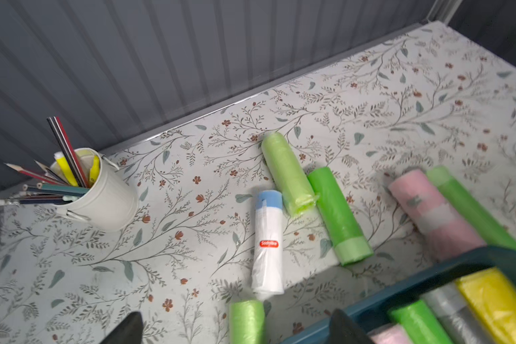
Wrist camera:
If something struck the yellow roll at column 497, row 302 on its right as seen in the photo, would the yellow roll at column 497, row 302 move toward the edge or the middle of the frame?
the middle

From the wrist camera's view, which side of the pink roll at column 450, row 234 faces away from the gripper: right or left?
right

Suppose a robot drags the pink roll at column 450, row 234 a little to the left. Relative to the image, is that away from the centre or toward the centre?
toward the centre

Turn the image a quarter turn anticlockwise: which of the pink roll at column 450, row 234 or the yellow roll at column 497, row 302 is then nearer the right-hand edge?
the yellow roll

